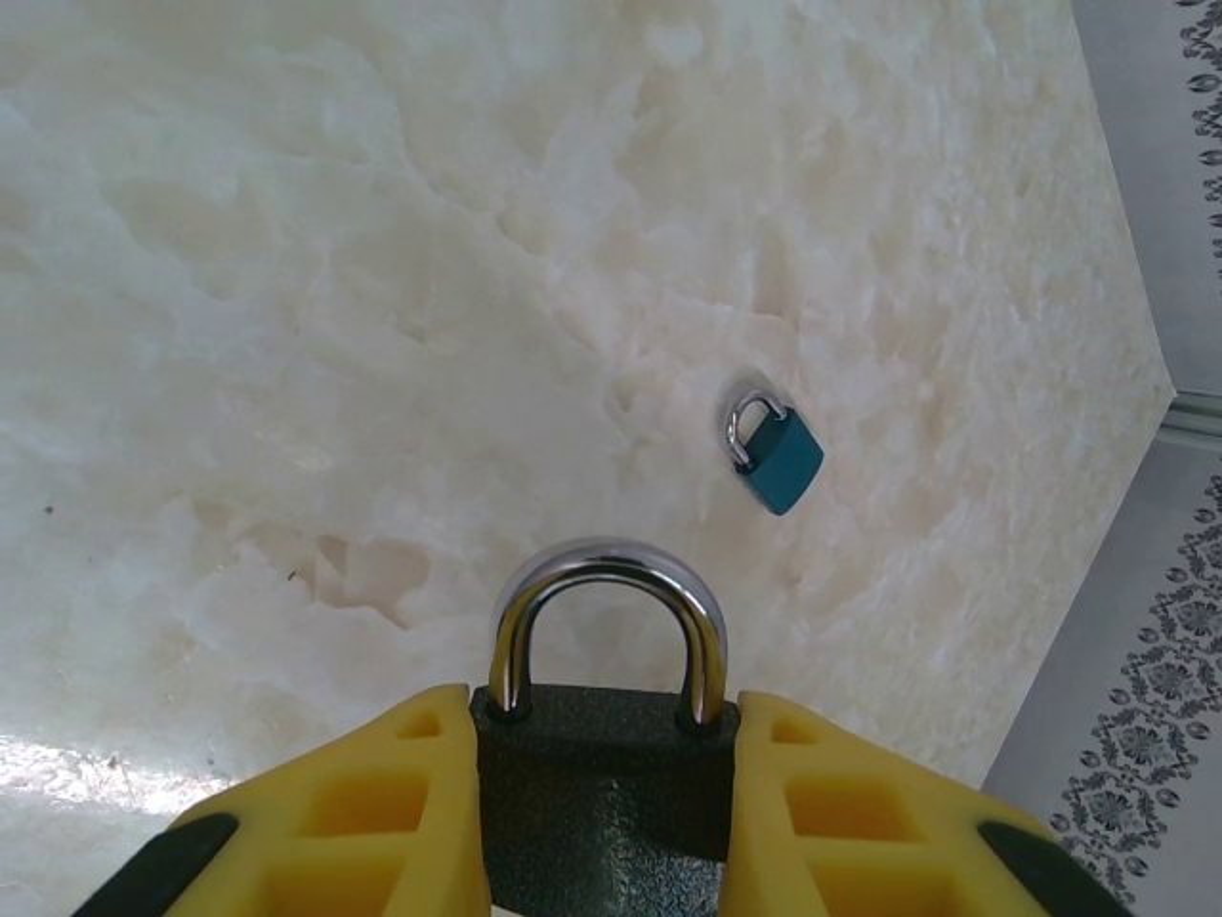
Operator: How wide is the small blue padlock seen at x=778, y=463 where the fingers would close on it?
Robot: 0.036m
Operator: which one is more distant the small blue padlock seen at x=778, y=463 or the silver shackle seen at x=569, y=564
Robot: the small blue padlock
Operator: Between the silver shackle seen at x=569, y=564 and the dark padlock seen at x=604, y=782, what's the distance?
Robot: 0.024m
